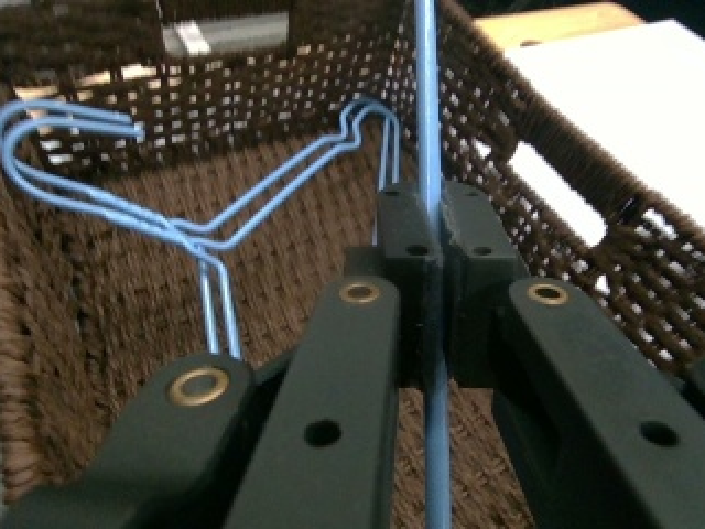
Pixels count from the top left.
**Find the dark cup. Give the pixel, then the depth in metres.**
I can't tell, because I don't see any dark cup.

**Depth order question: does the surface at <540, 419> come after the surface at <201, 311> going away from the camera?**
No

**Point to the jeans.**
I'd need a view that shows the jeans, and this one doesn't.

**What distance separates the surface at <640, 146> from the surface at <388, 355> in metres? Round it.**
About 0.48 metres.

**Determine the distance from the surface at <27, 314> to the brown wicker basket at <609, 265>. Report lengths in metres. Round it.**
Looks like 0.26 metres.

